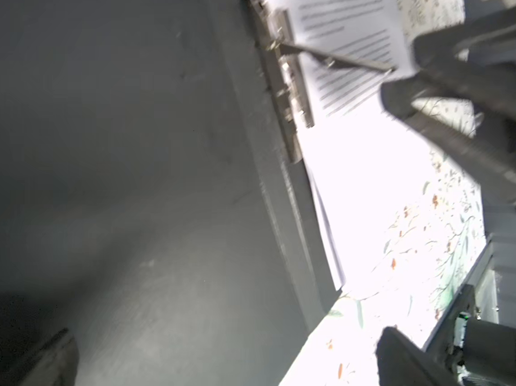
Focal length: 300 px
[request] Is the gripper pointing at the metal clip near (280, 70) tightly enough, meaning within 4 centimeters? True or false?
[reply] False
[request] Looking down the gripper's axis, how far ahead of the tips is the metal clip near (280, 70)?
[reply] 13.1 centimeters in the pointing direction.
